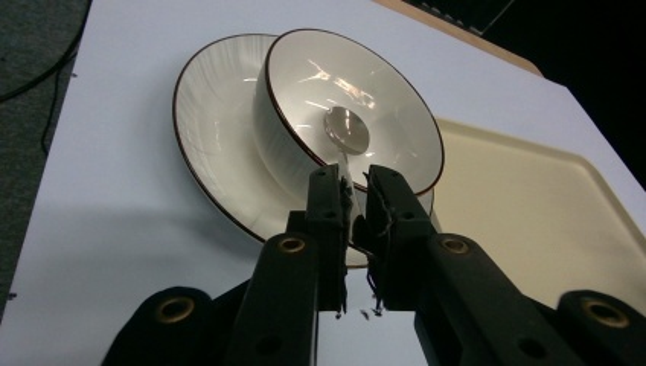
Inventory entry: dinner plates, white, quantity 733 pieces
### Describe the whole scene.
A white bowl with a dark rim is tilted on a matching plate, with a shiny spoon at the bowl. They sit on a white tabletop beside a cream tray, with dark floor visible at the left. A black two-fingered gripper reaches in from the bottom of the view.

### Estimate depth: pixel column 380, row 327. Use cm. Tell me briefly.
The depth is 19.6 centimetres.

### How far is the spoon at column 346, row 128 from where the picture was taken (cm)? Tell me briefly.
That's 20.3 centimetres.

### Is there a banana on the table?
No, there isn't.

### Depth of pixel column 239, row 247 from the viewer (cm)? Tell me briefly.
That's 18.1 centimetres.

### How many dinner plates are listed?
The entry lists 733 pieces.

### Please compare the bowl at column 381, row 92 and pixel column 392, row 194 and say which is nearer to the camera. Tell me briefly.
Pixel column 392, row 194, I think.

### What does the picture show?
A black gripper is over a white table with dark-rimmed white dishes, a spoon and a cream tray.

